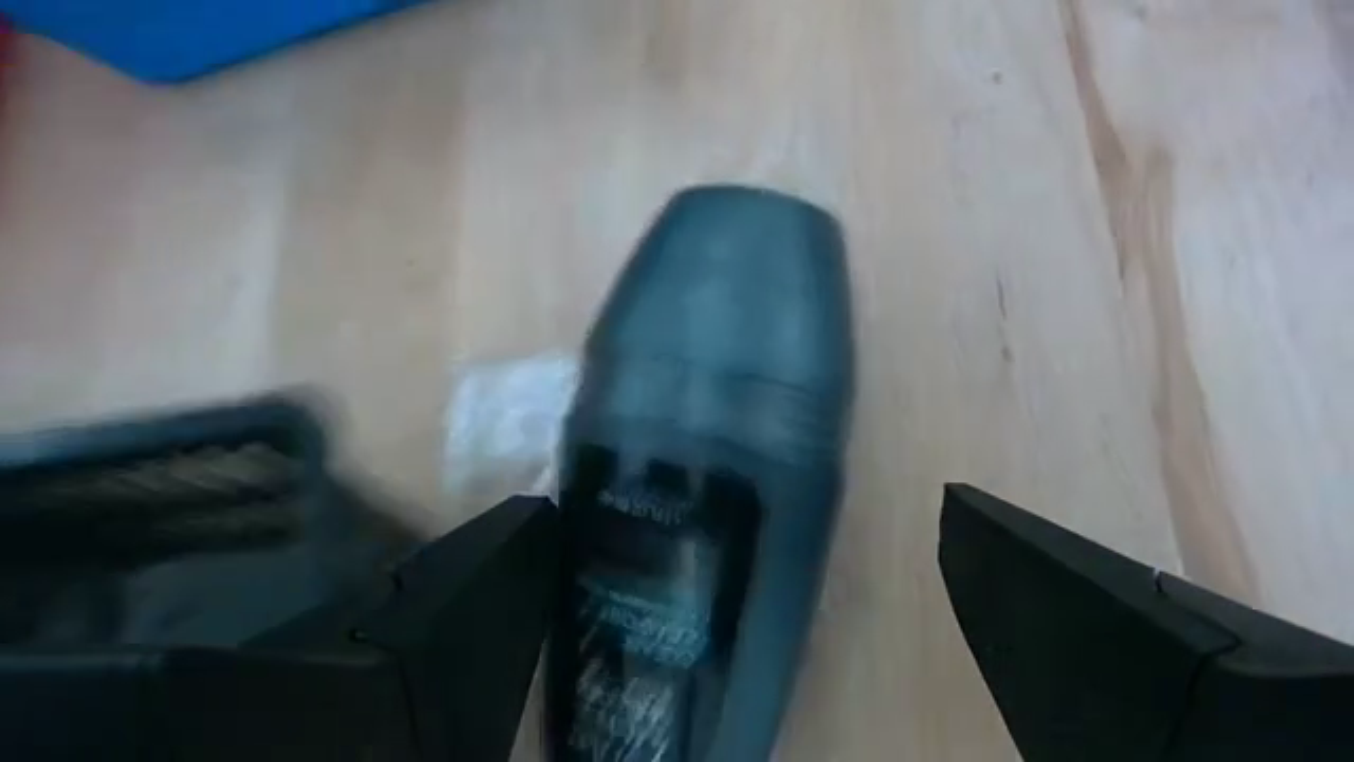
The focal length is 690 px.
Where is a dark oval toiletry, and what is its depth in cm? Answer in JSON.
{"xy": [711, 405], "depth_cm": 9.7}
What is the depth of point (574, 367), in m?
0.15
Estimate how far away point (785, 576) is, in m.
0.10
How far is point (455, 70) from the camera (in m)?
0.17
